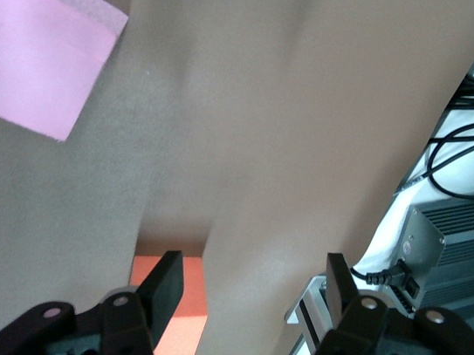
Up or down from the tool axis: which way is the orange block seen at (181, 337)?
Shift down.
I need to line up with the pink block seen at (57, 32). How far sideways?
88 mm to the left.
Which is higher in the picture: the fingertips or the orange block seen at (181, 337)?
In the picture, the fingertips appear higher than the orange block seen at (181, 337).
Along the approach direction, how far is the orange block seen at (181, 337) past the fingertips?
About 99 mm, forward only.
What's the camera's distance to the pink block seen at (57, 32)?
Estimated at 150 mm.
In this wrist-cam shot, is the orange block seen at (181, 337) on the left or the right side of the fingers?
It's left for the orange block seen at (181, 337).
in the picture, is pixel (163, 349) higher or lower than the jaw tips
Pixel (163, 349) is lower in the picture.
